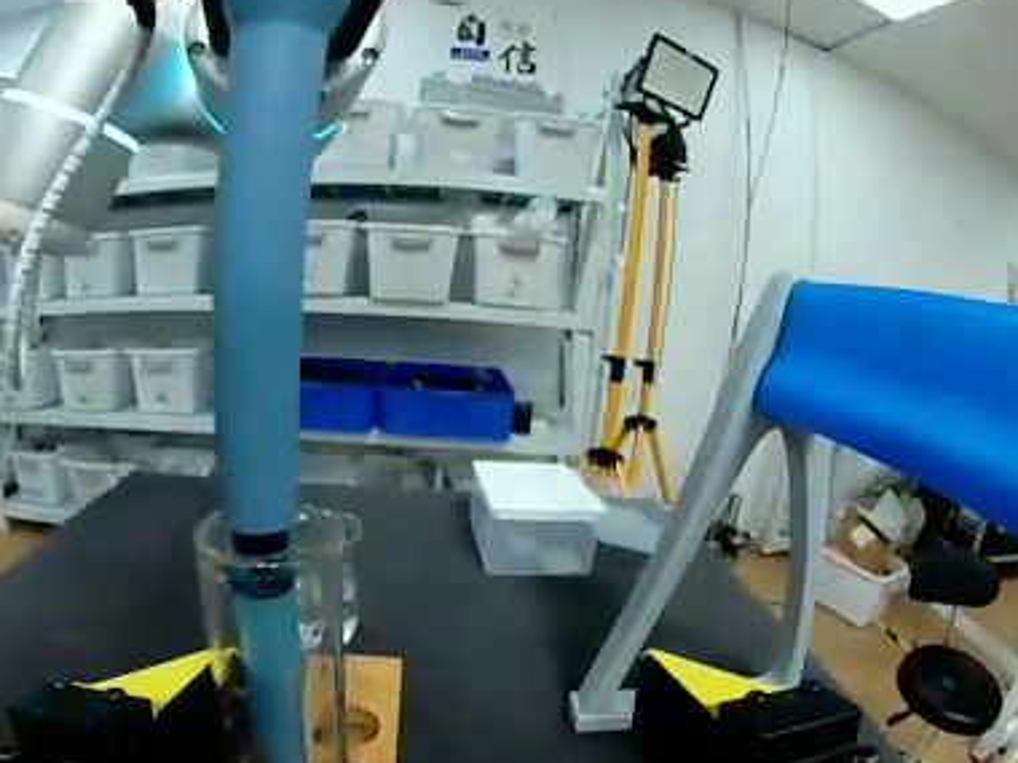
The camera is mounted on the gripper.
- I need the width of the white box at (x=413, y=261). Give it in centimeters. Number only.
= 24
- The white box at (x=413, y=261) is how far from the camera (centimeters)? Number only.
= 159
